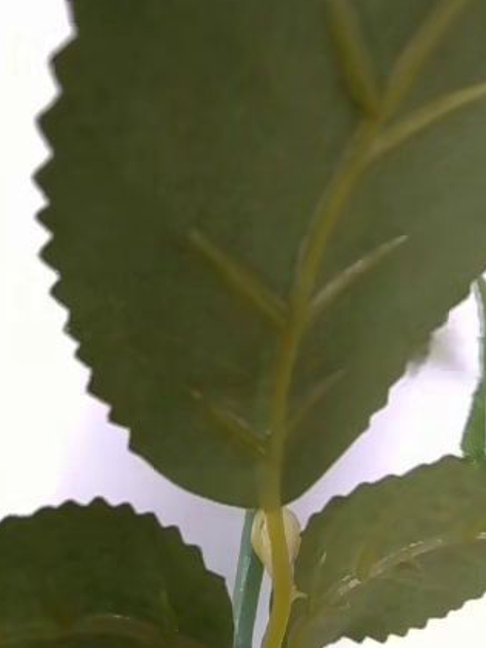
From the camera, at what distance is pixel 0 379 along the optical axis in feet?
1.025

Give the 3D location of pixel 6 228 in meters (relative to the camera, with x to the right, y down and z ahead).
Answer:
(-0.123, -0.050, 0.315)

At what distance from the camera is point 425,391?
0.816ft

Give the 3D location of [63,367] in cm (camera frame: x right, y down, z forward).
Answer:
(-9.0, 2.2, 30.1)

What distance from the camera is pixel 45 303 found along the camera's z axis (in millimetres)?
306

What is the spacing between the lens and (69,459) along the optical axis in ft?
0.977

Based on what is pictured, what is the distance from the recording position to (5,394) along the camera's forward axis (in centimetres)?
31.1

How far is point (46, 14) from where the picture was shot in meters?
0.314

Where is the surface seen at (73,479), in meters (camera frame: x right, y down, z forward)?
(-0.086, 0.078, 0.297)

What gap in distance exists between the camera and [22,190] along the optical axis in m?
0.314

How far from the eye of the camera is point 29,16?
0.317m

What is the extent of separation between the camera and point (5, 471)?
0.309m
